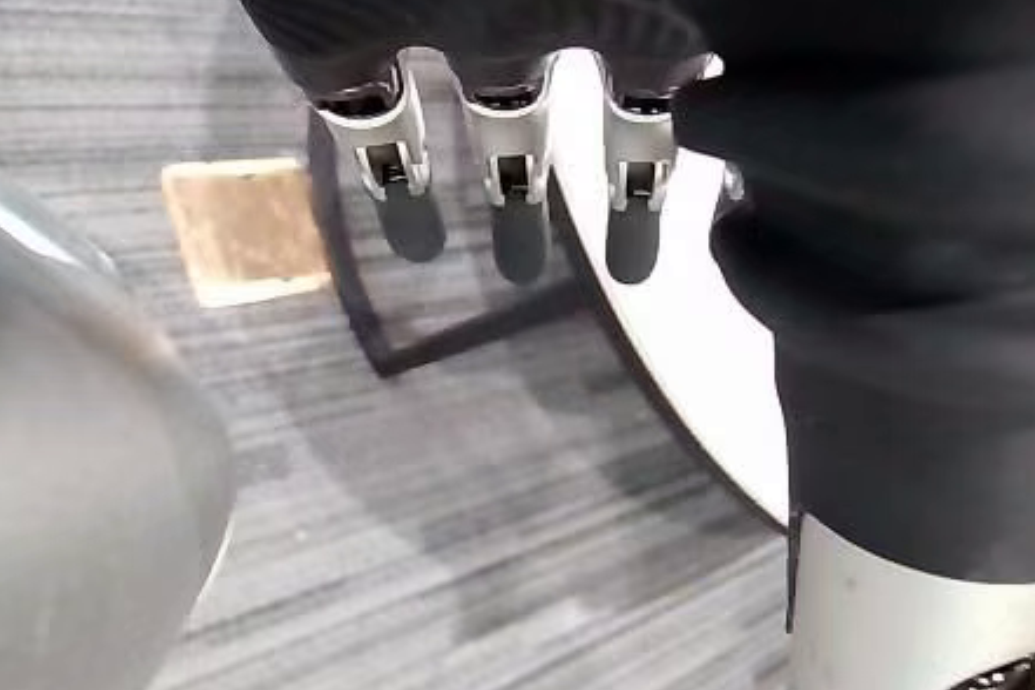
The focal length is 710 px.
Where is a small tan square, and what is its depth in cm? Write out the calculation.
Position in the image: (242, 221)
Edges: (230, 159), (260, 299)
Span in pixels = √((260 - 230)² + (299 - 159)²) = 143 px
Real span ≈ 10.3 cm
Distance = focal length · real span / span in pixels = 710 · 10.3 / 143 = 51.1 cm
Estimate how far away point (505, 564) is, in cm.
59.9
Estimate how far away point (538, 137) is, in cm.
15.8
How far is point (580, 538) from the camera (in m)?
0.64
